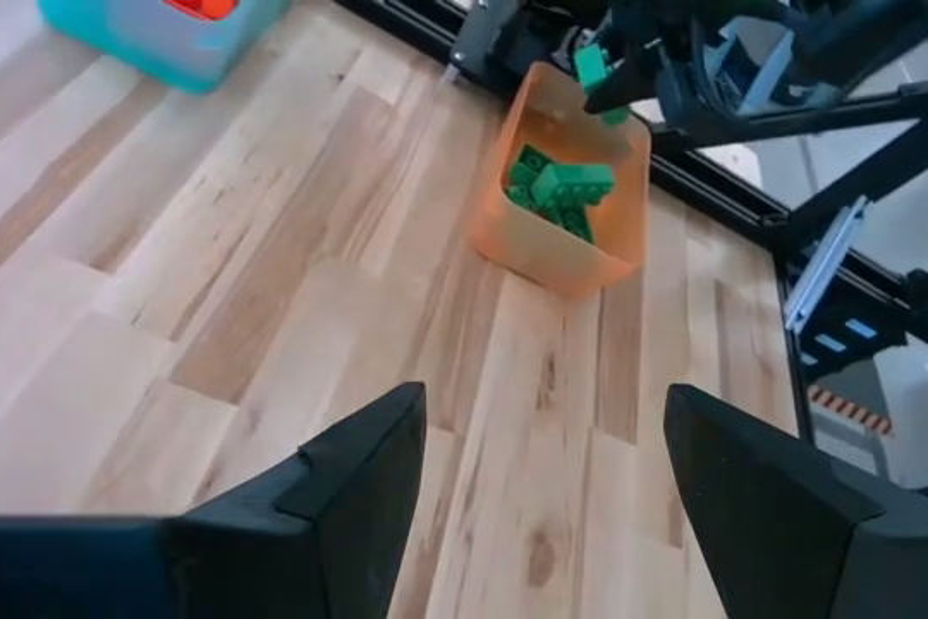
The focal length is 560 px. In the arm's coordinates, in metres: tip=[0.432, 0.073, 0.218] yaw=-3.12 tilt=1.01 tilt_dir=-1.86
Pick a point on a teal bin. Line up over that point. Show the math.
Teal bin: at (186, 49)
Going straight down, the gripper lands at: (325, 580)
Gap right in the picture ≈ -0.154 m
Gap up in the picture ≈ 0.302 m
Picture right, in the arm's axes = (cos(yaw), sin(yaw)) = (cos(-3.12), sin(-3.12)) = (-1.000, -0.022)
Picture up, in the arm's axes = (-sin(yaw), cos(yaw)) = (0.022, -1.000)
Move = gap right × picture right + gap up × picture up = -0.154 × (-1.000, -0.022) + 0.302 × (0.022, -1.000) = (0.161, -0.299) m
New position = tip + move = (0.432, 0.073) + (0.161, -0.299) = (0.593, -0.226) m
Length of the move = √(0.161² + (-0.299)²) = 0.340 m
Lined up already (within 0.02 m)? 0.340 ≥ 0.02, so no
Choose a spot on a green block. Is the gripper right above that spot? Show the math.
Green block: at (573, 186)
Going straight down, the gripper lands at: (325, 580)
Gap right in the picture ≈ 0.132 m
Gap up in the picture ≈ 0.289 m
Picture right, in the arm's axes = (cos(yaw), sin(yaw)) = (cos(-3.12), sin(-3.12)) = (-1.000, -0.022)
Picture up, in the arm's axes = (-sin(yaw), cos(yaw)) = (0.022, -1.000)
Move = gap right × picture right + gap up × picture up = 0.132 × (-1.000, -0.022) + 0.289 × (0.022, -1.000) = (-0.126, -0.292) m
New position = tip + move = (0.432, 0.073) + (-0.126, -0.292) = (0.306, -0.219) m
Length of the move = √((-0.126)² + (-0.292)²) = 0.318 m
Lined up (within 0.02 m)? 0.318 ≥ 0.02, so no
